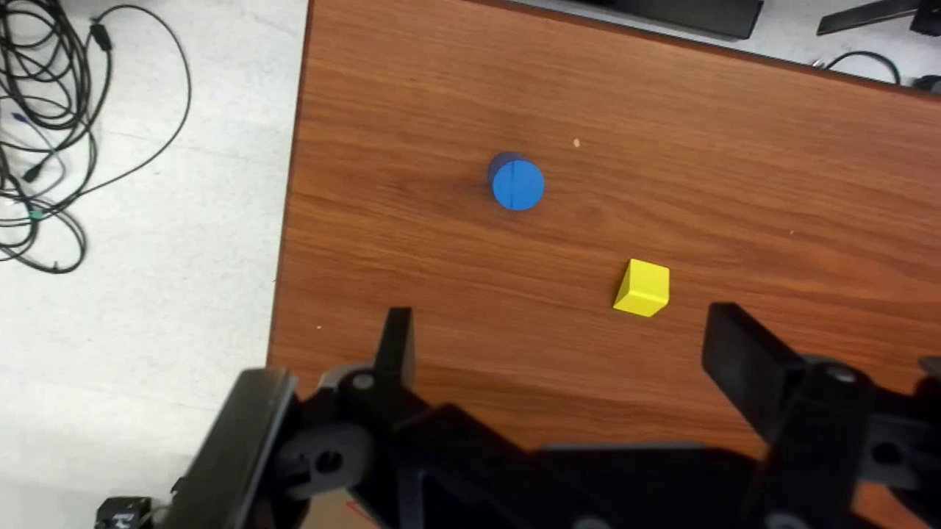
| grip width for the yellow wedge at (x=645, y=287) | 3.5 centimetres. |
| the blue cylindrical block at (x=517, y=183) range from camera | 31.6 centimetres. |
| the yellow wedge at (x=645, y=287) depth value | 38.7 centimetres. |
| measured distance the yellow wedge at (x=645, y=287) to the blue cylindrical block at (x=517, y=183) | 13.6 centimetres. |
